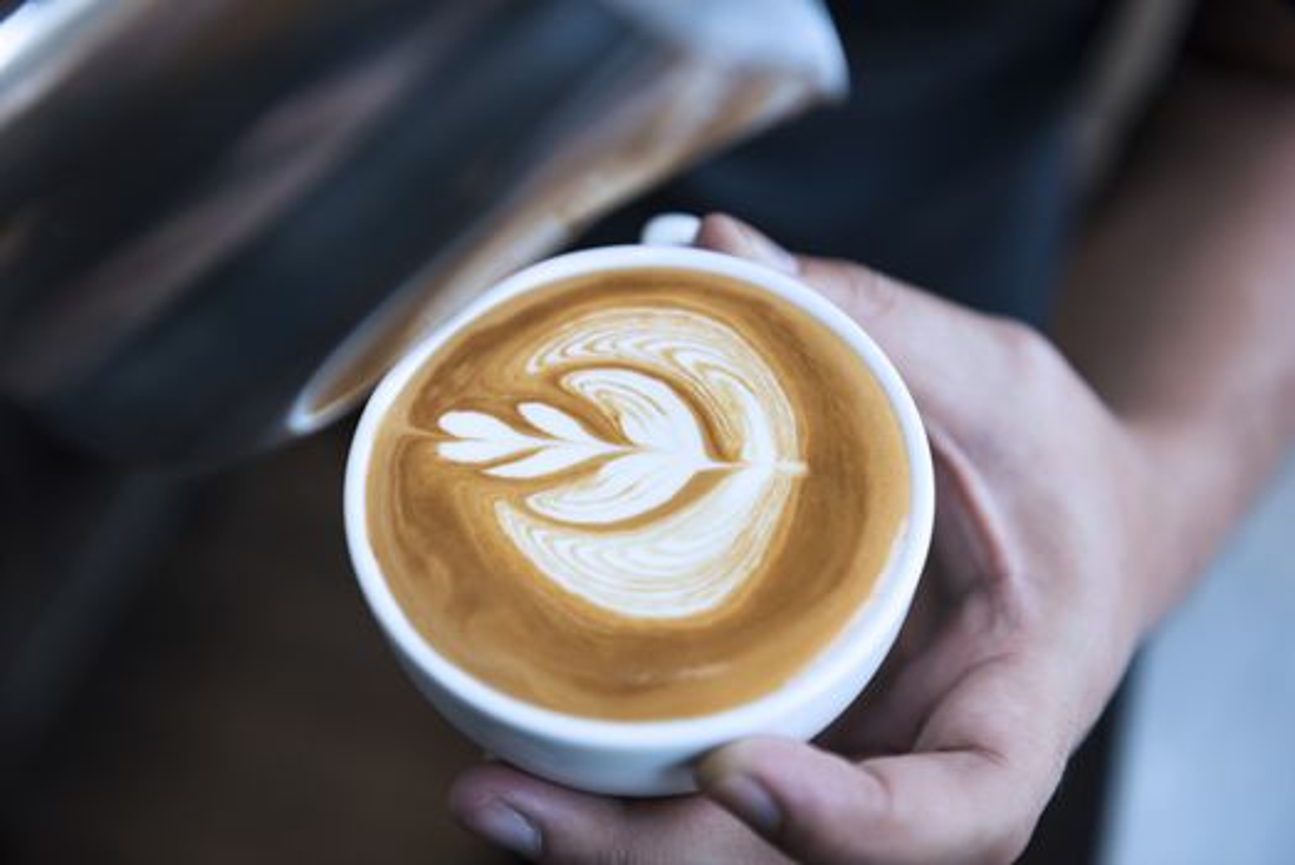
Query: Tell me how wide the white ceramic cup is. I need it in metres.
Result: 0.094m
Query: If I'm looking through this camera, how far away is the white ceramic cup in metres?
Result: 0.300m
